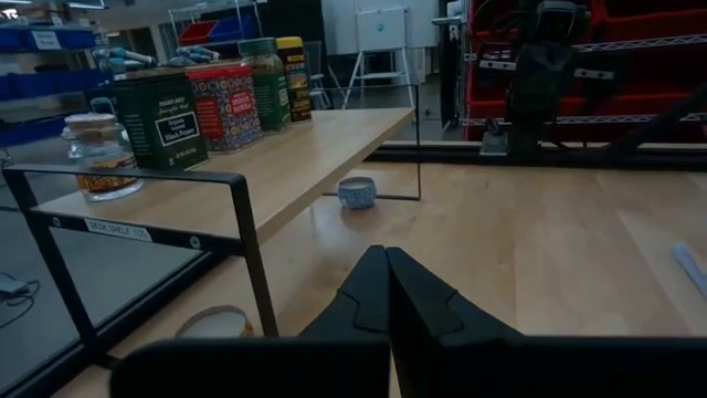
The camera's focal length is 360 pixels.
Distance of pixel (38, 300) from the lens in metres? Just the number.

1.76

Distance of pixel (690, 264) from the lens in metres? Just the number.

0.36

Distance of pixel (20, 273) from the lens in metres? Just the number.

2.01

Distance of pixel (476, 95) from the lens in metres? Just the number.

1.90

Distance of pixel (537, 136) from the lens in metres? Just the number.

0.67

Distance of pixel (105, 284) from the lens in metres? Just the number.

1.82

